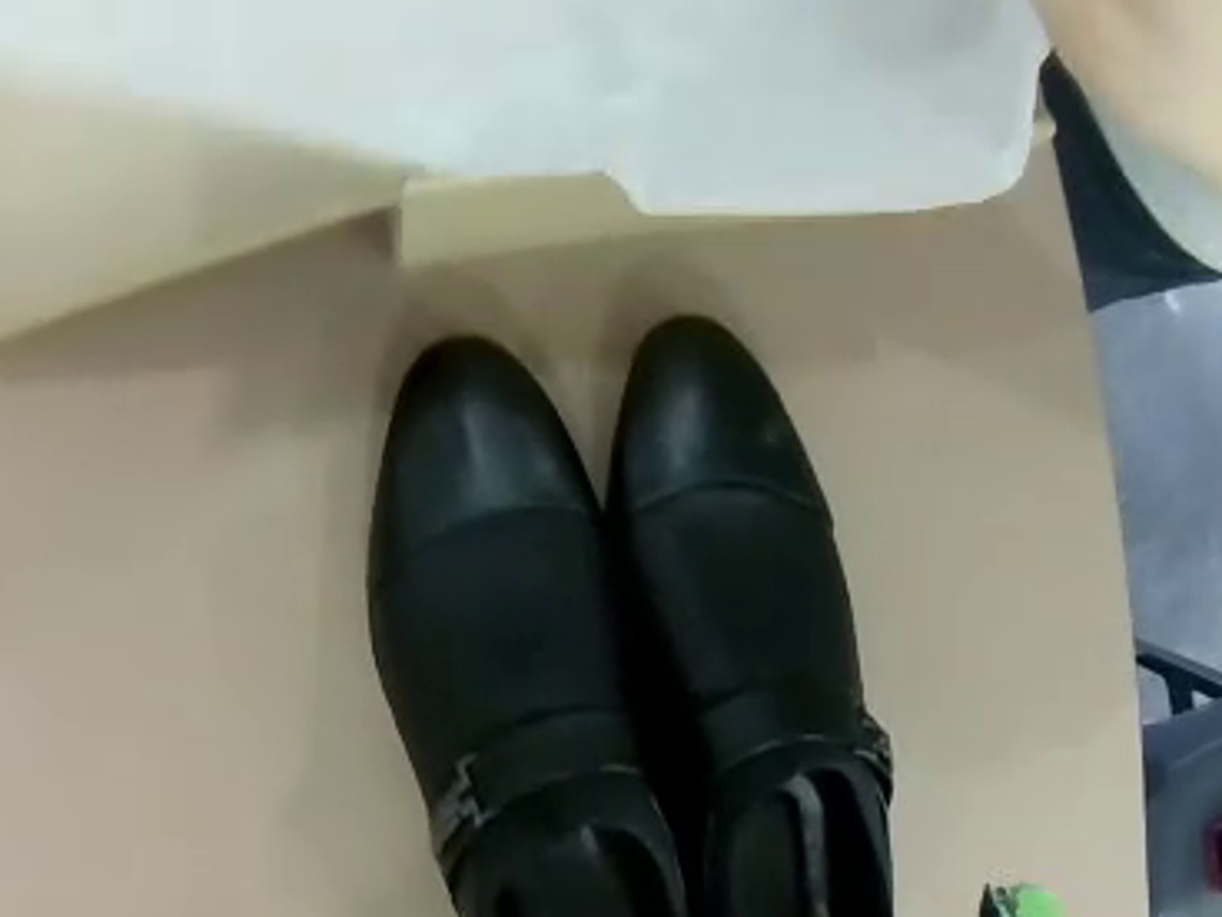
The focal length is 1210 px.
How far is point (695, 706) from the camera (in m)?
0.375
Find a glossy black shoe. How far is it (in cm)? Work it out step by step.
Location: (486, 569)
Edges: (410, 754), (621, 707)
Span in the image = √((621 - 410)² + (754 - 707)²) = 216 px
Real span ≈ 7.0 cm
Depth = focal length × real span / span in the image = 1210 × 7.0 / 216 = 39.2 cm
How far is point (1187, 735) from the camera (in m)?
1.042
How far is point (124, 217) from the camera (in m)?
0.423
